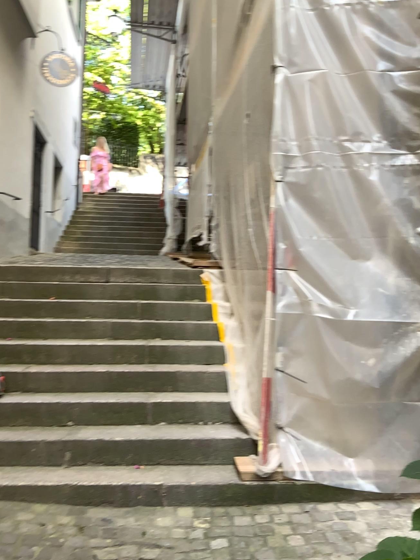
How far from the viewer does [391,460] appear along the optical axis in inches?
113

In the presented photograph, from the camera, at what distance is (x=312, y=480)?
9.40 ft

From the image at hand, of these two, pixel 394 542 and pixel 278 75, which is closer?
pixel 394 542

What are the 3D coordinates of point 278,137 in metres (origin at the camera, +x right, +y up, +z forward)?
(0.42, 0.86, 3.13)

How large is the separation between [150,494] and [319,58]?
2.70 metres

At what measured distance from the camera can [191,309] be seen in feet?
16.0

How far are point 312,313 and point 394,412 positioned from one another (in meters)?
0.71

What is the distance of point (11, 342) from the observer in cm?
401

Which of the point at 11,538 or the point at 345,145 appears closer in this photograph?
the point at 11,538

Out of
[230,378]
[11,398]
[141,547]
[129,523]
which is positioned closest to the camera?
[141,547]

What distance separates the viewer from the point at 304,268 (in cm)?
303

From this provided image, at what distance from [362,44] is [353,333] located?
1.70 metres

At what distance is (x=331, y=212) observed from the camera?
3.05 meters

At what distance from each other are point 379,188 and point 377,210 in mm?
128

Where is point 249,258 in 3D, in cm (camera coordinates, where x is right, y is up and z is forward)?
(29, 16, 380)

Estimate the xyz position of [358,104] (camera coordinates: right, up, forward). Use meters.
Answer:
(0.88, 1.04, 3.07)

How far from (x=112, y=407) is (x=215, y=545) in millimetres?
1331

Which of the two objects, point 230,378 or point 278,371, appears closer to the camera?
point 278,371

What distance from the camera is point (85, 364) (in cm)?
395

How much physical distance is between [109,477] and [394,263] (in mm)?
2018

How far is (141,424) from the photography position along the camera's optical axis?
3287 mm

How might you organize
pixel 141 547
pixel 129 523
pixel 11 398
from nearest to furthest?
pixel 141 547, pixel 129 523, pixel 11 398

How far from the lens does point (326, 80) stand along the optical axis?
10.2ft
